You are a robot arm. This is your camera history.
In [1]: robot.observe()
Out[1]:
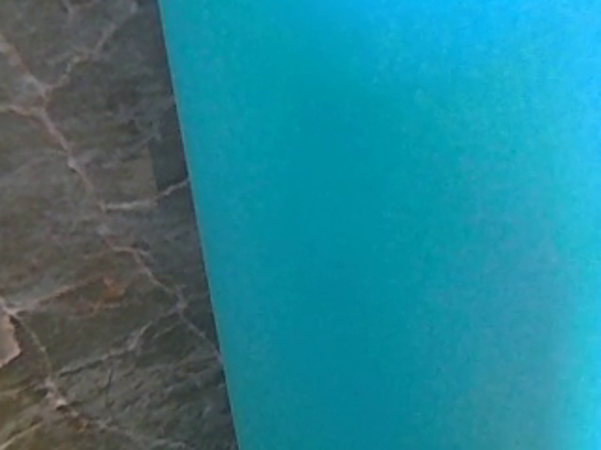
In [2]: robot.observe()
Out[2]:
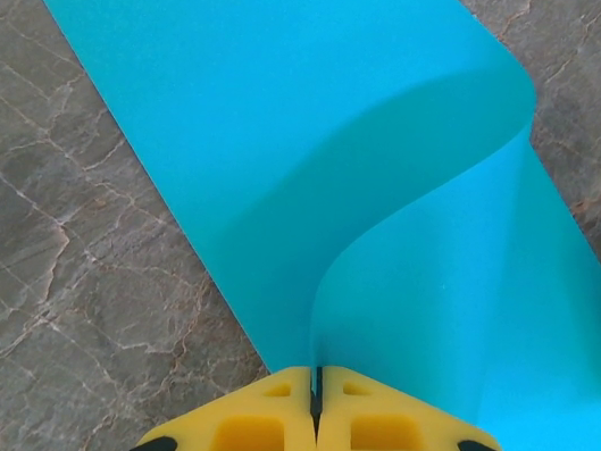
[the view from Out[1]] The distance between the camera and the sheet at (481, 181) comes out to 90 millimeters.
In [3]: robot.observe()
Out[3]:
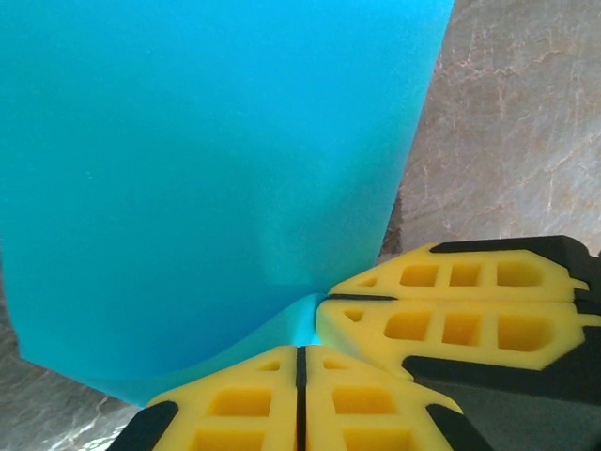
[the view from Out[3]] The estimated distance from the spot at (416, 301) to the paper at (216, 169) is 60 millimeters.
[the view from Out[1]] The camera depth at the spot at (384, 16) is 82 millimeters.
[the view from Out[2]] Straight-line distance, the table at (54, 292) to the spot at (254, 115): 67 millimeters.
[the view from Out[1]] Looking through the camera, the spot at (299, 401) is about 89 millimeters away.
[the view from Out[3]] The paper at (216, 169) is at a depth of 80 millimeters.
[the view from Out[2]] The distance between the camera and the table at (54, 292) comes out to 111 millimeters.
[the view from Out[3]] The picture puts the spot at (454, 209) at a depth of 140 millimeters.
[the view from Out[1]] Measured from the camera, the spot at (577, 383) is 102 millimeters away.
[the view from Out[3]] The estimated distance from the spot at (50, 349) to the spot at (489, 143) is 149 millimeters.
